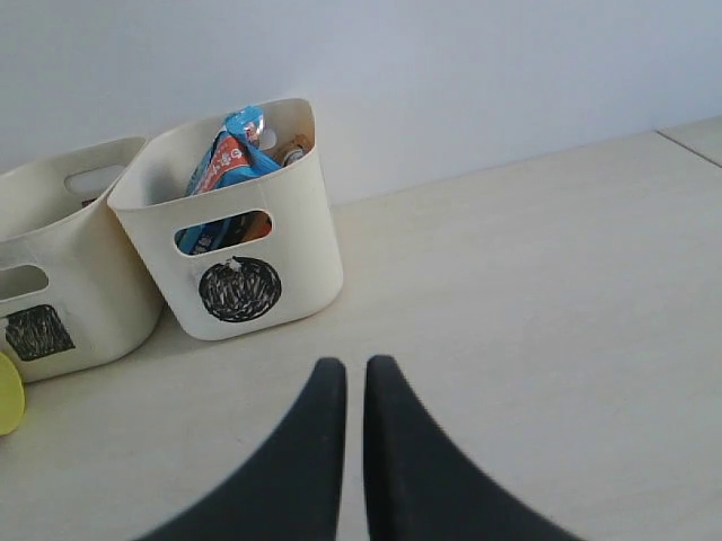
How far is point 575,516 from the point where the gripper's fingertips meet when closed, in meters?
0.23

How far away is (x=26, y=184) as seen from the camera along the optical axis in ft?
2.10

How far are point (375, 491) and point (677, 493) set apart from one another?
0.871 ft

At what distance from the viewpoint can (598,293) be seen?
43.4 cm

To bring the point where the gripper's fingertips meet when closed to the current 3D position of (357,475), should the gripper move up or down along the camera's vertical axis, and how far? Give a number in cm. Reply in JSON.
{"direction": "down", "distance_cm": 10.7}

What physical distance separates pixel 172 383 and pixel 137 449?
6.6 cm

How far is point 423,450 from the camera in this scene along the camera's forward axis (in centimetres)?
8.0

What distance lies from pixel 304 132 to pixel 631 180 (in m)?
0.35

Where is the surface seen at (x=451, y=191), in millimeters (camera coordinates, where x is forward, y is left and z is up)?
(658, -110, 67)

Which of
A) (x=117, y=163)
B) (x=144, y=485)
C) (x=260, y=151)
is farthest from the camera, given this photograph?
(x=117, y=163)

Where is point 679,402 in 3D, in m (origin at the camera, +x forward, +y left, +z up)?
(0.330, -0.188, -0.091)

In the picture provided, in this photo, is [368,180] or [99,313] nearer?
[99,313]

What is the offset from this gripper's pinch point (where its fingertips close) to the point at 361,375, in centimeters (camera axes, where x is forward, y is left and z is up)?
(-1.2, -0.1, 0.7)

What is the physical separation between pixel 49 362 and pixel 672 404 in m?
0.48

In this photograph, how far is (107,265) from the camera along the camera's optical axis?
475 mm

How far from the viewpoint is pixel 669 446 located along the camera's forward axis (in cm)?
30.7

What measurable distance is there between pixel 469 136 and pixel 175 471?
475 mm

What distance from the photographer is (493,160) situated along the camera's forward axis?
67.9 centimetres

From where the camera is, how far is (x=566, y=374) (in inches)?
14.53

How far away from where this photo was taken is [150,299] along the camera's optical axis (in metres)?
0.53

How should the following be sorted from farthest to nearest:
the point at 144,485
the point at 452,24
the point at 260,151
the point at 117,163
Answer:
1. the point at 117,163
2. the point at 452,24
3. the point at 260,151
4. the point at 144,485

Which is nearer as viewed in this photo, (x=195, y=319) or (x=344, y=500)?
(x=344, y=500)

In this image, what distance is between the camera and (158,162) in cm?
58.8

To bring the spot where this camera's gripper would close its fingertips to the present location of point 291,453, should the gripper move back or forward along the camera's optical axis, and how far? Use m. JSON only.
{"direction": "back", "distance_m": 0.042}

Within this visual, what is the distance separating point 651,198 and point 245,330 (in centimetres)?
40.1

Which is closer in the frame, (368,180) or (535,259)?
(535,259)

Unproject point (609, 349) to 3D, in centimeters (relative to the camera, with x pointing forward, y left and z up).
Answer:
(37.9, -17.0, -6.9)
